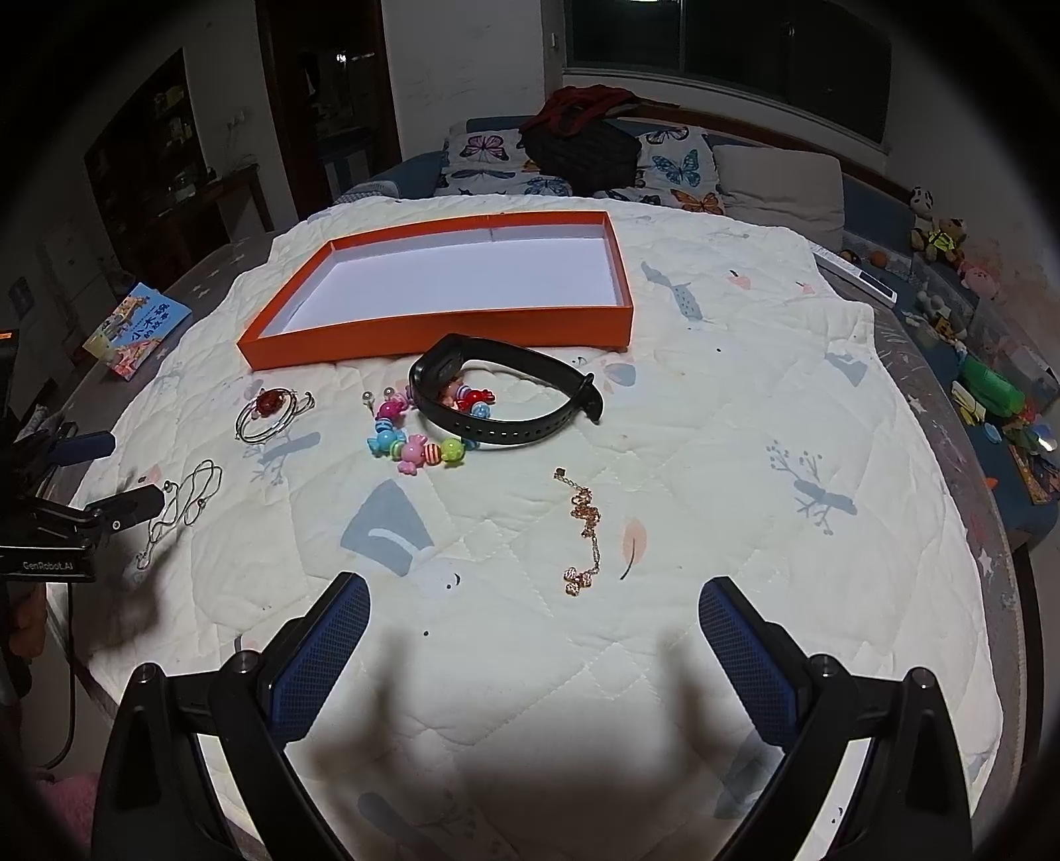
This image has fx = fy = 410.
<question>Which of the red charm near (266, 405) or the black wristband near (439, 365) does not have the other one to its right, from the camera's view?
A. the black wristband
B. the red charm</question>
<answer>A</answer>
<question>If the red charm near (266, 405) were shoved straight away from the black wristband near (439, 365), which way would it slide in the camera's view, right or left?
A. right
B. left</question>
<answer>B</answer>
